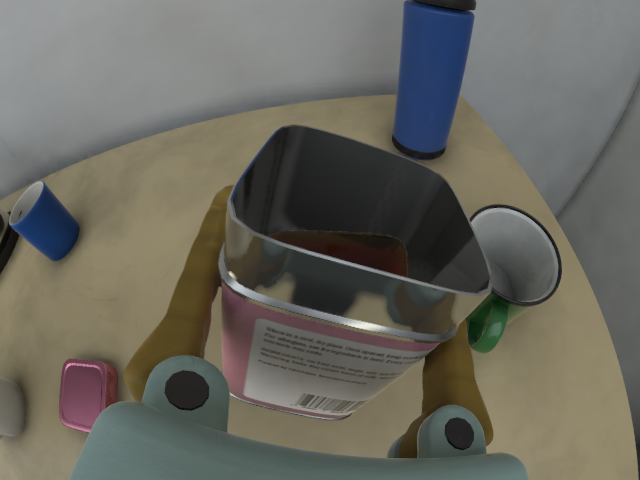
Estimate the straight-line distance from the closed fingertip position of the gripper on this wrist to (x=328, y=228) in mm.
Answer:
12

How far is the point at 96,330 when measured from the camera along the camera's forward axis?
24.8cm

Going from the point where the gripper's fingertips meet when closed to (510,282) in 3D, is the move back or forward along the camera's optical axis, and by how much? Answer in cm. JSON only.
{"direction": "forward", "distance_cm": 10.9}

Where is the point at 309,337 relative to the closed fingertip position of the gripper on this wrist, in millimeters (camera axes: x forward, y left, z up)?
(-58, 10, -26)

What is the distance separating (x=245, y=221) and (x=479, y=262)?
0.247 feet

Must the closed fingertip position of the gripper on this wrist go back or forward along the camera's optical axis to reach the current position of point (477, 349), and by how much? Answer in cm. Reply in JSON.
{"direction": "forward", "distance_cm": 3.5}

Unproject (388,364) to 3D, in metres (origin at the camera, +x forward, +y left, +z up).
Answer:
(0.085, -0.022, -0.039)

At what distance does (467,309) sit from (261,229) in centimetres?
9.9

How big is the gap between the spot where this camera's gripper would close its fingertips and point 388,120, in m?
0.343

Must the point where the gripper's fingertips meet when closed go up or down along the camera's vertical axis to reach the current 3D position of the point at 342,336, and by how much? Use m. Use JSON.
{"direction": "down", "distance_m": 0.025}

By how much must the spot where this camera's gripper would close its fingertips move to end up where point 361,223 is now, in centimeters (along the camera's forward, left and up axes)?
(0.5, -1.3, 0.9)

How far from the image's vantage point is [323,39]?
39.1 cm

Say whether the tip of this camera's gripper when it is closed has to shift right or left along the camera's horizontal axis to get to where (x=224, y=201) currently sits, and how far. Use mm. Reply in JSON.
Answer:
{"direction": "left", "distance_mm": 46}

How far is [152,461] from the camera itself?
0.027 m

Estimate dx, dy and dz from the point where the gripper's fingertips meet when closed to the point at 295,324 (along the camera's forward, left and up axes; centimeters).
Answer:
(-6.1, 1.3, -2.1)

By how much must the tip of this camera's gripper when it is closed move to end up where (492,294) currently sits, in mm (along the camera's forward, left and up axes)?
(37, -111, -36)

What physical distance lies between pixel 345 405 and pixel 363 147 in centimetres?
11.2

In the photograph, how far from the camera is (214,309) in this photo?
0.259 metres

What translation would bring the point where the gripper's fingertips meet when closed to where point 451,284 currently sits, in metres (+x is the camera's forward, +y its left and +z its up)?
(-0.045, -0.037, -0.014)

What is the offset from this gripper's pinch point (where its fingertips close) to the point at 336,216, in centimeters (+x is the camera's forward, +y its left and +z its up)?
(0.4, -0.1, 1.2)
